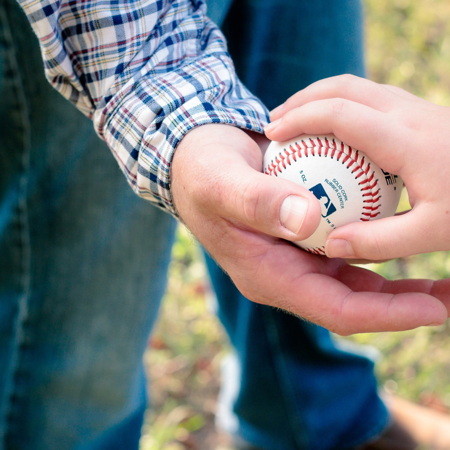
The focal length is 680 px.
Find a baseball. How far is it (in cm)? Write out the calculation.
Pixel: (334, 182)
Opposite edges: (268, 146), (392, 214)
Span in the image = √((392 − 268)² + (214 − 146)²) = 141 px
Real span ≈ 7.3 cm
Distance from the camera = focal length × real span / span in the image = 680 × 7.3 / 141 = 35.2 cm
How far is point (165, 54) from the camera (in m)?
0.36
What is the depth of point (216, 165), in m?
0.32
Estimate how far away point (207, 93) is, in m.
0.35
